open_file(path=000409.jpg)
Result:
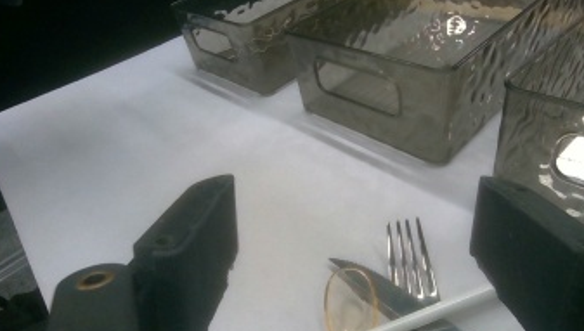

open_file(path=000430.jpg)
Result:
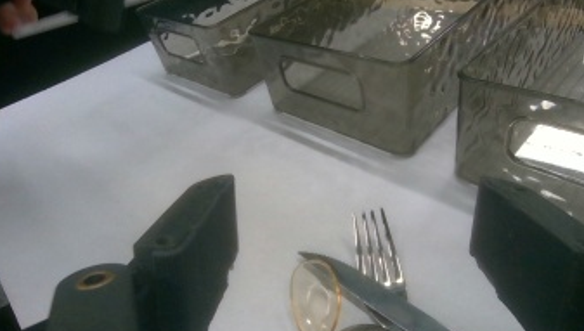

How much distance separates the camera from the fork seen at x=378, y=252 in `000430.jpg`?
Maybe 8.5 inches.
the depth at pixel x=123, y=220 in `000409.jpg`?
11.5 inches from the camera.
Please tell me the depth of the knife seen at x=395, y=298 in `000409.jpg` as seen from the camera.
Looks like 7.4 inches.
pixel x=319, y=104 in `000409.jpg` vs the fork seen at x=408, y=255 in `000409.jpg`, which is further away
I think pixel x=319, y=104 in `000409.jpg`.
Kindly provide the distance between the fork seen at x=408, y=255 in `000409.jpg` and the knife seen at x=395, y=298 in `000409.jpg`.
Close to 1.3 inches.
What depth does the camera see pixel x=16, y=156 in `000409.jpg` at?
Roughly 15.9 inches from the viewpoint.
